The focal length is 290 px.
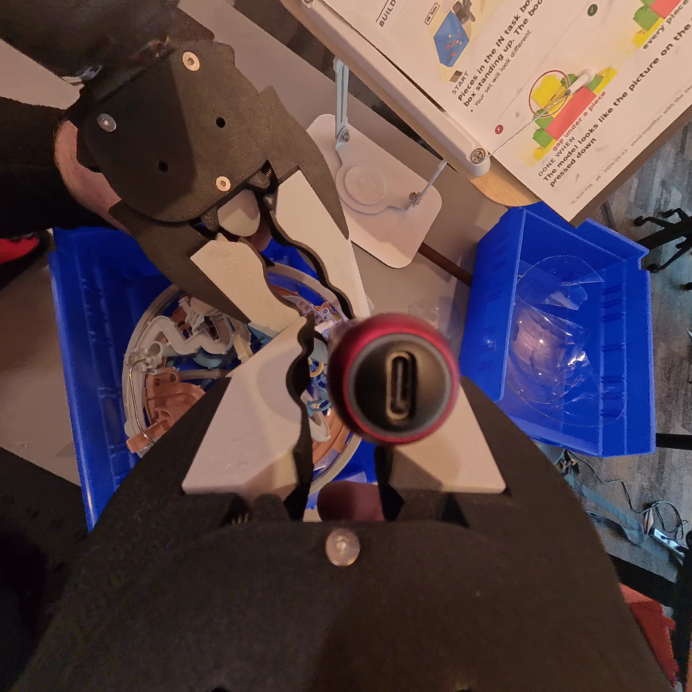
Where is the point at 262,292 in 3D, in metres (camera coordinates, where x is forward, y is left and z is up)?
(0.150, 0.043, 0.028)

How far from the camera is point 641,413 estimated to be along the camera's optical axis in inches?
13.87

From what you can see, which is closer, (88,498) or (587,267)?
(88,498)

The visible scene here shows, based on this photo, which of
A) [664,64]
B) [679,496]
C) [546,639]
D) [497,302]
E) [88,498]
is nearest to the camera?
[546,639]

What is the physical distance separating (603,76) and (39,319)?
1.783ft

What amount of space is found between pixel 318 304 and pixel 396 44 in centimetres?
21.8

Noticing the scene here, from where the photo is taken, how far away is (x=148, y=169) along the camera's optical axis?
0.118 meters

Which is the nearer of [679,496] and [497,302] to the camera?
[497,302]

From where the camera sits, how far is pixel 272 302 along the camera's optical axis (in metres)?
0.153

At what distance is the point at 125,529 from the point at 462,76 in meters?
0.342

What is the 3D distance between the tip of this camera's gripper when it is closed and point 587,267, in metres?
0.430

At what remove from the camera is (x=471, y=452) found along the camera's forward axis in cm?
7.0

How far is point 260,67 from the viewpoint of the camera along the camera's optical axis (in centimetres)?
42.2

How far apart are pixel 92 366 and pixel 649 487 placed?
2627 millimetres

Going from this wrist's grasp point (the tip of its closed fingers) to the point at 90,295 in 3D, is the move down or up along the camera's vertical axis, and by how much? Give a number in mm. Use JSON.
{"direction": "up", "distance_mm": 28}

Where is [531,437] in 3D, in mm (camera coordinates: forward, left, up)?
(363, -232, -114)

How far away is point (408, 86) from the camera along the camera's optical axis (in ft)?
0.792

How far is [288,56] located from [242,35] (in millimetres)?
69

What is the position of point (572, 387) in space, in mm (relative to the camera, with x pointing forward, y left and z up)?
(405, -317, -58)

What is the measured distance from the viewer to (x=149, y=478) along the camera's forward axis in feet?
0.209

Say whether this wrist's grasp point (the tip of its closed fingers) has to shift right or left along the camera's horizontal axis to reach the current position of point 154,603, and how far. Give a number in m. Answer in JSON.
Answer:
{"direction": "left", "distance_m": 0.029}

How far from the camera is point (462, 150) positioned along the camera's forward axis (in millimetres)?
249

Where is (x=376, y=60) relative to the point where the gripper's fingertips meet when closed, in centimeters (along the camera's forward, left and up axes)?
(8.6, -2.4, 22.0)

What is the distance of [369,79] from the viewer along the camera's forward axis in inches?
10.35

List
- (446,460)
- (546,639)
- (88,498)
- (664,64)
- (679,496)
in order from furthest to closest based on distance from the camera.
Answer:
1. (679,496)
2. (664,64)
3. (88,498)
4. (446,460)
5. (546,639)

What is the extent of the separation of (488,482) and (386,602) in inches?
1.32

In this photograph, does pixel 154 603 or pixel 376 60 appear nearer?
pixel 154 603
